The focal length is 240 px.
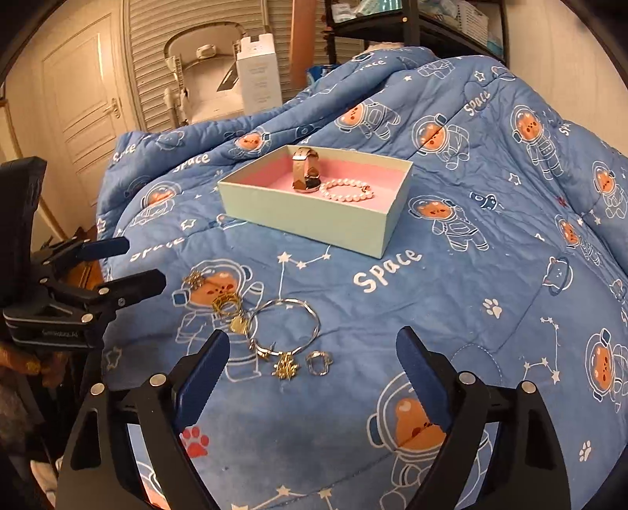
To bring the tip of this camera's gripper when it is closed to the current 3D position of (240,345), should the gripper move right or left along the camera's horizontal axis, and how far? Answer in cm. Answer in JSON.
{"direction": "left", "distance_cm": 5.3}

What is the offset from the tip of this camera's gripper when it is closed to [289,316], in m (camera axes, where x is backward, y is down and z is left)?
(-0.049, 0.003, 0.019)

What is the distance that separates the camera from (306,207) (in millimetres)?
219

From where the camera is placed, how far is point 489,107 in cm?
26.4

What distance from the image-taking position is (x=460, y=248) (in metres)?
0.22

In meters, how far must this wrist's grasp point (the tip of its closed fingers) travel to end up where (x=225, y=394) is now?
0.07

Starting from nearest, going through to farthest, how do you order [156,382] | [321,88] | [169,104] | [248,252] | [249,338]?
[156,382]
[249,338]
[248,252]
[321,88]
[169,104]

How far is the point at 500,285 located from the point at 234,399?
0.795ft

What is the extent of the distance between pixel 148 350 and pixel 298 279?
141 millimetres

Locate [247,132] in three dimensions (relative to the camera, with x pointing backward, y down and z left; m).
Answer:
(-0.416, -0.262, 0.132)

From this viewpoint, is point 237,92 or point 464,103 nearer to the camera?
point 464,103

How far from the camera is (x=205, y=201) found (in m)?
0.31

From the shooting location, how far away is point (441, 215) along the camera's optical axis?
262 millimetres

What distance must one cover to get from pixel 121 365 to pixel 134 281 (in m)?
0.08

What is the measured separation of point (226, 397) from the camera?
0.13 metres

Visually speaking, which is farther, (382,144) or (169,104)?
(169,104)

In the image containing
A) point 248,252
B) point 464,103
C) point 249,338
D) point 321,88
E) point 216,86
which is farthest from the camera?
point 216,86

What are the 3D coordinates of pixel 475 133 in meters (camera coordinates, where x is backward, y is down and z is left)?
(-0.291, -0.221, -0.272)

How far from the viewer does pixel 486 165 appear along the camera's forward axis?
30.0cm

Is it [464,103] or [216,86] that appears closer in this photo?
[464,103]

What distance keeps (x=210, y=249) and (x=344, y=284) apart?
145 mm

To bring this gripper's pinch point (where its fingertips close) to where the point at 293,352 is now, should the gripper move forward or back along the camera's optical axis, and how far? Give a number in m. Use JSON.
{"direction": "forward", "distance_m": 0.028}

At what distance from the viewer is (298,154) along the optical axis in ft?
0.95

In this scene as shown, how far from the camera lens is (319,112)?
385 mm

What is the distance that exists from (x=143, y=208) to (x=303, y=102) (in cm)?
34.7

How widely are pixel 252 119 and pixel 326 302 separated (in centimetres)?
41.8

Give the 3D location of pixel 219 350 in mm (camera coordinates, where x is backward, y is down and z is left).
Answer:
(-93, 37, 40)
